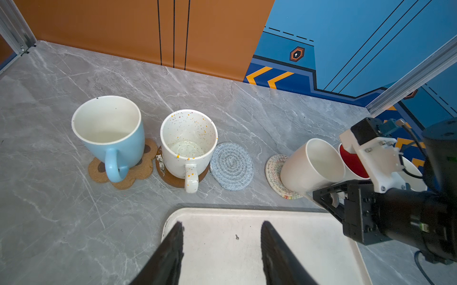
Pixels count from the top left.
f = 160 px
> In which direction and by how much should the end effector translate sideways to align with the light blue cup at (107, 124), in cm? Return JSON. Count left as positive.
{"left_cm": 19.0}
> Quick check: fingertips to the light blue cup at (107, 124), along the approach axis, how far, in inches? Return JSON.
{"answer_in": 7.5}
